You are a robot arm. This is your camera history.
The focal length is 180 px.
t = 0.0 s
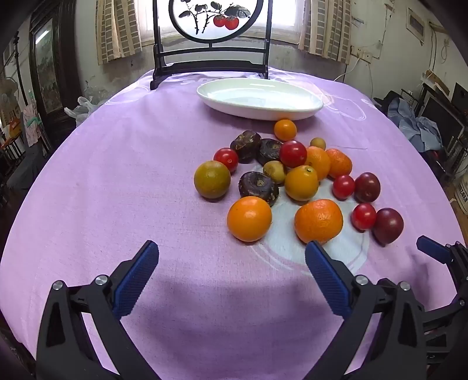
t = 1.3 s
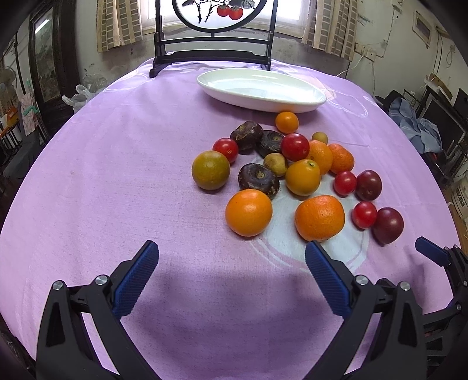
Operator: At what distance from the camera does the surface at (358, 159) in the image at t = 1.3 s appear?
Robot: About 23.7 cm
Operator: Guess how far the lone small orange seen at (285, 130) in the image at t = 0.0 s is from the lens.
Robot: About 24.3 cm
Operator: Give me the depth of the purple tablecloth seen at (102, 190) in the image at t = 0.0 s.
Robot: About 18.9 cm
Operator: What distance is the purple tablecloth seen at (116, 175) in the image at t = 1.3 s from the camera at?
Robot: About 18.4 cm
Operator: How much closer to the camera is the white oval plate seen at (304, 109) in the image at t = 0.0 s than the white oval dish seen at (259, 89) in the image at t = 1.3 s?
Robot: 10.7 cm
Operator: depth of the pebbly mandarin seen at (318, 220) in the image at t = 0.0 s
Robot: About 13.2 cm
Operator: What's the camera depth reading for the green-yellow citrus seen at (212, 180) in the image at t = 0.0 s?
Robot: About 16.7 cm
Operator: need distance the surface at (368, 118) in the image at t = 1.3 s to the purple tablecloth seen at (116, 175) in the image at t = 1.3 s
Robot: About 54.7 cm
